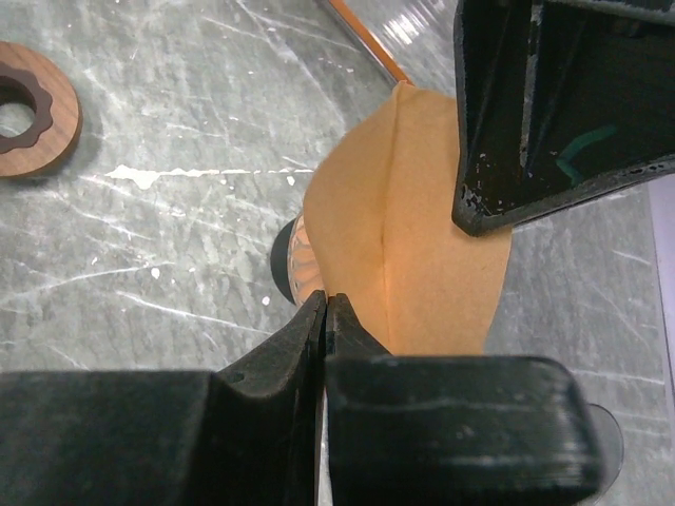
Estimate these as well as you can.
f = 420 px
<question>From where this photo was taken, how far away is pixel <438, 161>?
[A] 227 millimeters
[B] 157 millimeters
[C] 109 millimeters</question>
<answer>B</answer>
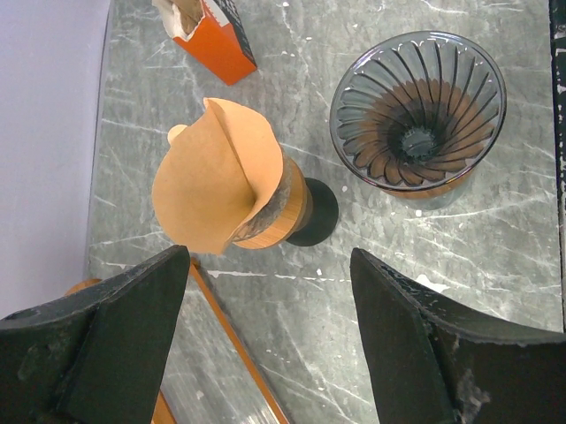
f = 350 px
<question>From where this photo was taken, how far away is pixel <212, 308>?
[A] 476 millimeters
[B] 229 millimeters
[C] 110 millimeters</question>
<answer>A</answer>
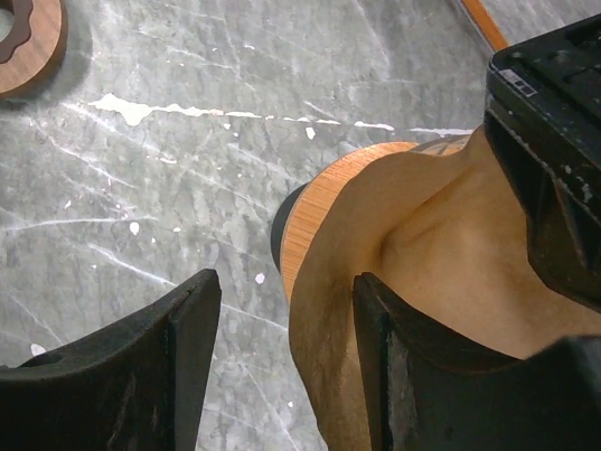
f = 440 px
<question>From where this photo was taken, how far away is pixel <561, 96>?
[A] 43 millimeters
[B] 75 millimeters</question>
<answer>B</answer>
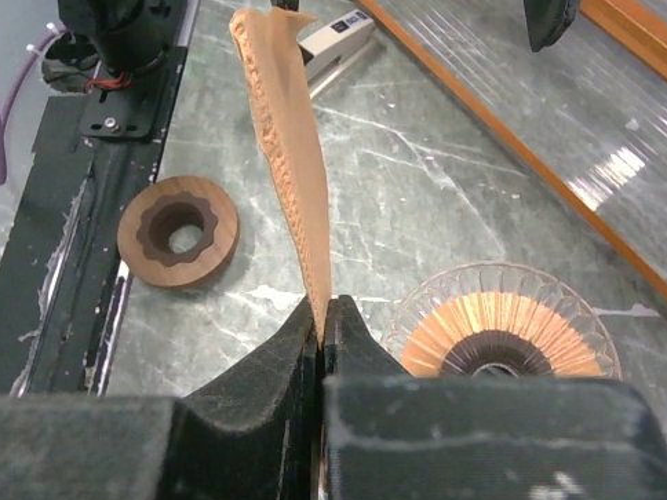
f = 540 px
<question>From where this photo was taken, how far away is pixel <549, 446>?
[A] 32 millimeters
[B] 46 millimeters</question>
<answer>A</answer>
